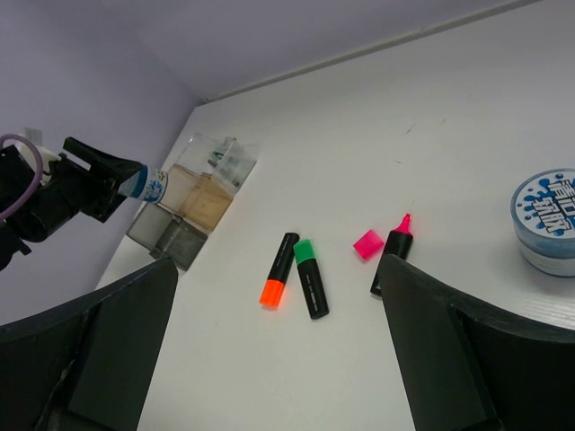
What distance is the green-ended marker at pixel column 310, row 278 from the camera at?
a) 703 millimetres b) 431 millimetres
b
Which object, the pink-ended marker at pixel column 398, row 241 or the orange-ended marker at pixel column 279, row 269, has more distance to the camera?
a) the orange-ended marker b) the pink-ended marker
a
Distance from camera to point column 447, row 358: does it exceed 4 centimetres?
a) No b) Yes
b
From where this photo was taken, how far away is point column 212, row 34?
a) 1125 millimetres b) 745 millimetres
b
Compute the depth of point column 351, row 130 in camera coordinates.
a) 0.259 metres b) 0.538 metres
b
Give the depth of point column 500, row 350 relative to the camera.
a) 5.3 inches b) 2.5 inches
b
